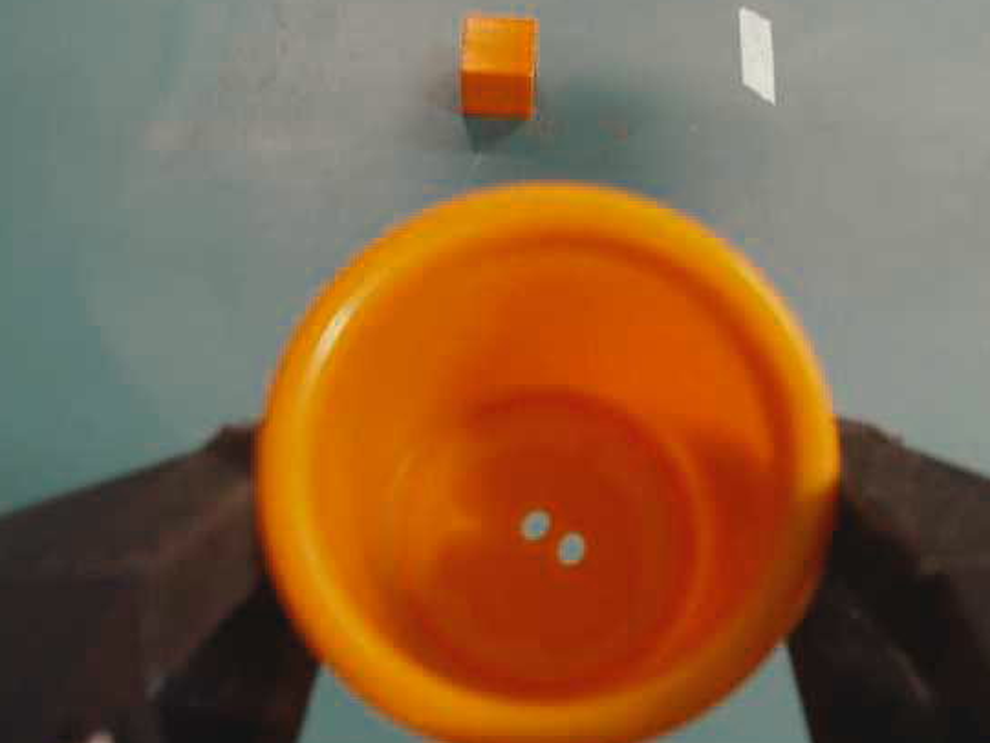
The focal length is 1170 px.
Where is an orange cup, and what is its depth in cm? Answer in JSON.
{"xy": [548, 467], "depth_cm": 15.5}
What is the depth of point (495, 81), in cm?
40.5
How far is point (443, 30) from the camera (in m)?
0.44
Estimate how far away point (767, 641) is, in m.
0.11
